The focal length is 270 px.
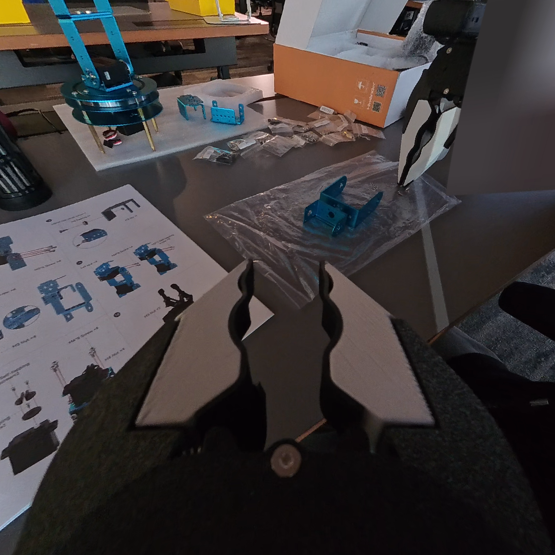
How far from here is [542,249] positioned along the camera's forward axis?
11.76 inches

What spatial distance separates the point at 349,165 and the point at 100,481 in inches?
17.74

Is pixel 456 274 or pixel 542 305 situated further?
pixel 542 305

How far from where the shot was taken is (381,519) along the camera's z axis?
1.63 inches

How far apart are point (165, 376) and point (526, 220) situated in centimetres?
45.4

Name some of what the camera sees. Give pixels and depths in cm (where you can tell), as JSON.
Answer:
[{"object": "printed instruction sheet", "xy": [76, 280], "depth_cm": 26.2}, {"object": "blue metal U-bracket", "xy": [336, 208], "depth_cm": 31.4}, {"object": "open orange box", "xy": [333, 75], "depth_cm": 52.4}, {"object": "clear plastic sheet", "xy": [264, 225]}, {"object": "black chair", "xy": [538, 315], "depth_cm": 33.9}]

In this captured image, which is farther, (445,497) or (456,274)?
(456,274)

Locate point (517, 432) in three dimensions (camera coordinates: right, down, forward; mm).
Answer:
(201, 130, 206)

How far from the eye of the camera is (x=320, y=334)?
0.227 m

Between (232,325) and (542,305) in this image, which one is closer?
(232,325)

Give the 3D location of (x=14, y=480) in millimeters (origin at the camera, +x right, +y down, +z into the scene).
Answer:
(-154, 120, 160)

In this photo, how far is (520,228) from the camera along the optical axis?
32.4cm

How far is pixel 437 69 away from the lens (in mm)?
326

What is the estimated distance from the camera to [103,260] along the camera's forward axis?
0.921 ft

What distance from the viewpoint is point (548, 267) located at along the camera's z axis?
1.303m

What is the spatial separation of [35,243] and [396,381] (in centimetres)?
36.8

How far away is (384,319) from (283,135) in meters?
0.475

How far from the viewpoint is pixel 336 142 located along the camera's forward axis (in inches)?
18.20
